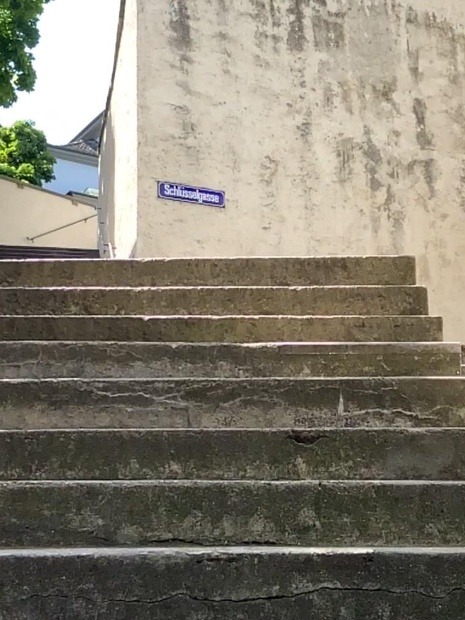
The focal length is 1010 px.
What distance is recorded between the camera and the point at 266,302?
3.84 metres

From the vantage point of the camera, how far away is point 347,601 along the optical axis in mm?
2069

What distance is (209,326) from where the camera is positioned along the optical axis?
3582 millimetres

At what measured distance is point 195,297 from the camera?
12.8ft

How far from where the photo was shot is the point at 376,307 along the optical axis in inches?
150

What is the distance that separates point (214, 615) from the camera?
2.04 m

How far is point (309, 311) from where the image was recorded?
12.2 ft
